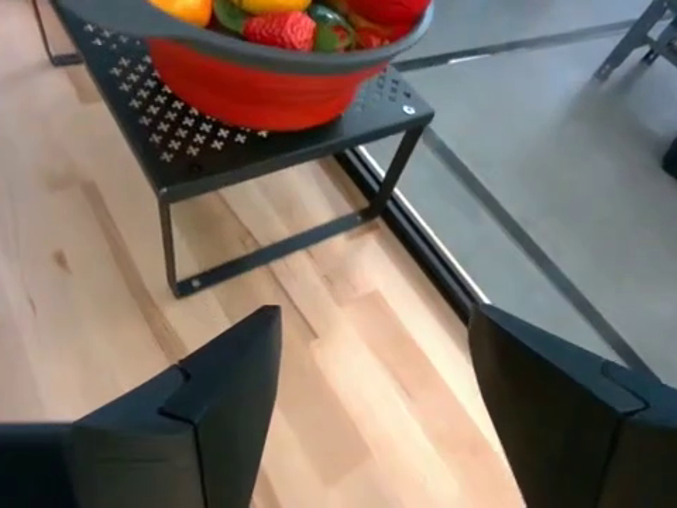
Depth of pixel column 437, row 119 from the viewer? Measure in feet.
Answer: 6.6
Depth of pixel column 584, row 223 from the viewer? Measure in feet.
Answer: 6.2
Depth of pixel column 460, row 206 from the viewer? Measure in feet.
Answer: 5.7
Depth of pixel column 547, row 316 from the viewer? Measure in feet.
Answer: 5.1
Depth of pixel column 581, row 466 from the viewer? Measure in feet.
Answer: 0.2
